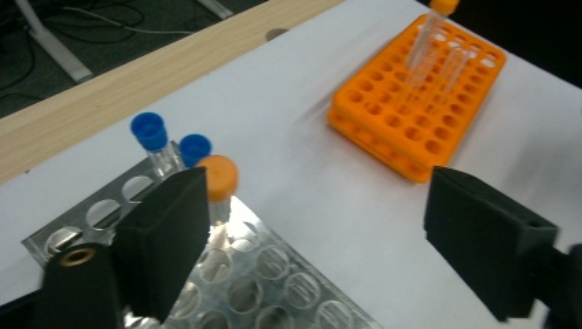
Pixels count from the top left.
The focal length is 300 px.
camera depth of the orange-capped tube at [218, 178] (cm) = 13.8
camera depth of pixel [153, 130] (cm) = 15.3
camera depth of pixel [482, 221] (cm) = 7.2
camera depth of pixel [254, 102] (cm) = 34.1
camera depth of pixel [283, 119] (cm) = 33.2
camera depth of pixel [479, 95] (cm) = 32.9
